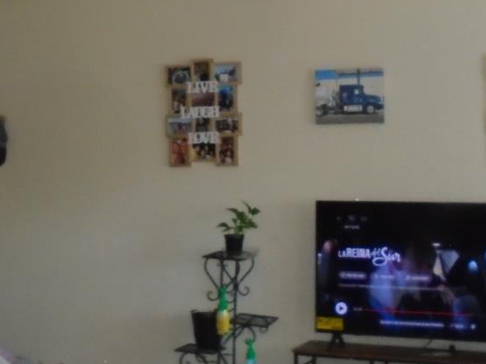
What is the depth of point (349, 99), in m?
5.217
